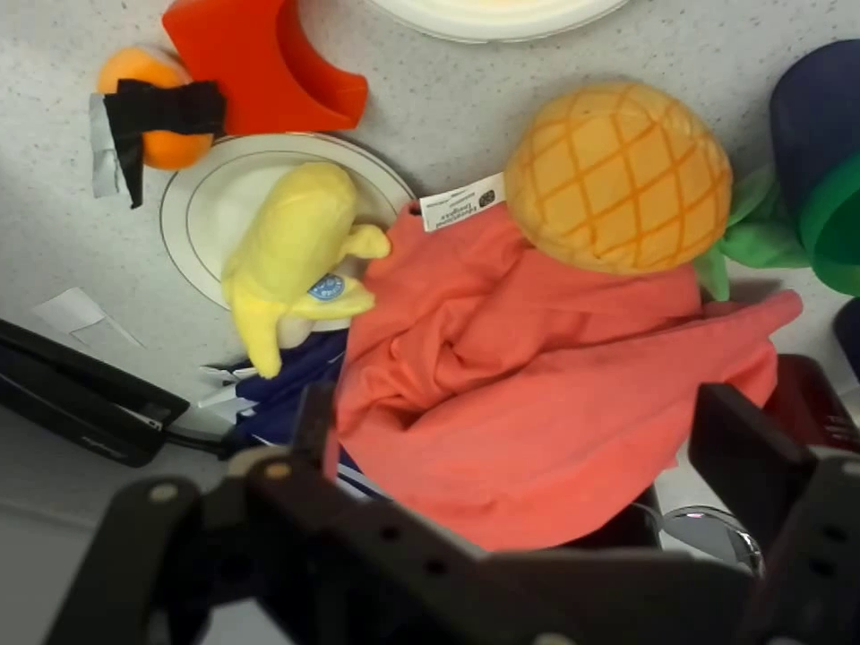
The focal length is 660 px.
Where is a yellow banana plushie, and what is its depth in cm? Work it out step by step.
Location: (301, 238)
Edge pixels: (259, 212), (335, 318)
Apparent size = sqrt((335 - 259)^2 + (318 - 212)^2) = 130 px
Physical size ≈ 6.7 cm
Depth = focal length * physical size / apparent size = 660 * 6.7 / 130 = 34.0 cm
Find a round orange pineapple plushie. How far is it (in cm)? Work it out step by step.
Location: (619, 176)
Edge pixels: (506, 178), (731, 178)
Apparent size = 731 - 506 = 225 px
Physical size ≈ 9.5 cm
Depth = focal length * physical size / apparent size = 660 * 9.5 / 225 = 27.9 cm
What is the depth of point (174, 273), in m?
0.43
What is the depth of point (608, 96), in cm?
27.7
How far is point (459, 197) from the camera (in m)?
0.32
